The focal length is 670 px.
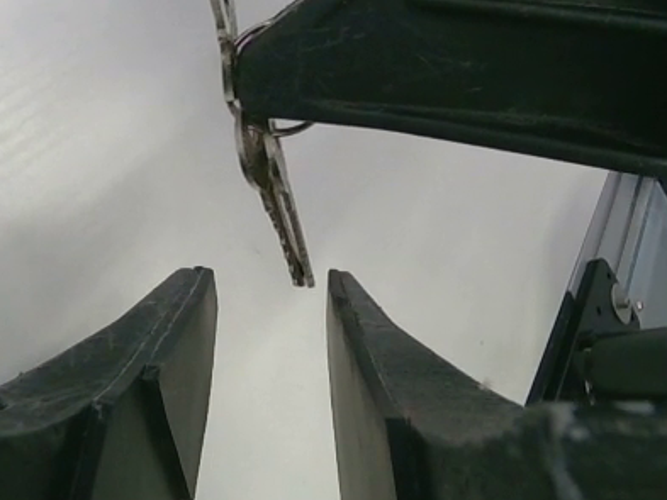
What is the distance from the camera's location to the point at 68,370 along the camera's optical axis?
0.086 meters

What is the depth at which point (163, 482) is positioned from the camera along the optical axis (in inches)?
3.71

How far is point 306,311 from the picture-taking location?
0.952ft

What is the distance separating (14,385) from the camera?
8.1 centimetres

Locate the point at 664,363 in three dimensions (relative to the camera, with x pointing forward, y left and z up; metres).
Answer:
(0.400, -0.191, -0.065)

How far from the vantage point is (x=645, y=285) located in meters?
0.569

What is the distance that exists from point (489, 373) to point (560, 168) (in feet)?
0.670

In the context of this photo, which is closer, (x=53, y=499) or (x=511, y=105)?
(x=53, y=499)

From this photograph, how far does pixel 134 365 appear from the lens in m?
0.088

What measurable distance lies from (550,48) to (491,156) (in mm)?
330

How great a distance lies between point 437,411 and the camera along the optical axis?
0.074 meters

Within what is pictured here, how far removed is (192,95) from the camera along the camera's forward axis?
271 mm

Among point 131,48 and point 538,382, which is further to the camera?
point 538,382

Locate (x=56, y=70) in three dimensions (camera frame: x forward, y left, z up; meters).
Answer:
(0.228, 0.099, 0.064)

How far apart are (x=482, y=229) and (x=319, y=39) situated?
0.307m

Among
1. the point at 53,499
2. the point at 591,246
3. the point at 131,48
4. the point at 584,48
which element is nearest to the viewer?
the point at 53,499

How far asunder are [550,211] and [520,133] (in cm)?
38.1

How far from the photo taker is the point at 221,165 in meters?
0.274

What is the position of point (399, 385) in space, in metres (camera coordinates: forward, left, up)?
(0.083, -0.008, -0.017)

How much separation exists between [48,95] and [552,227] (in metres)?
0.358

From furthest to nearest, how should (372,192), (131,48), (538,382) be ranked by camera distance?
(538,382), (372,192), (131,48)

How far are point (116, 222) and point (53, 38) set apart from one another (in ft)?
0.234

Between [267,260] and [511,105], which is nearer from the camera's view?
[511,105]
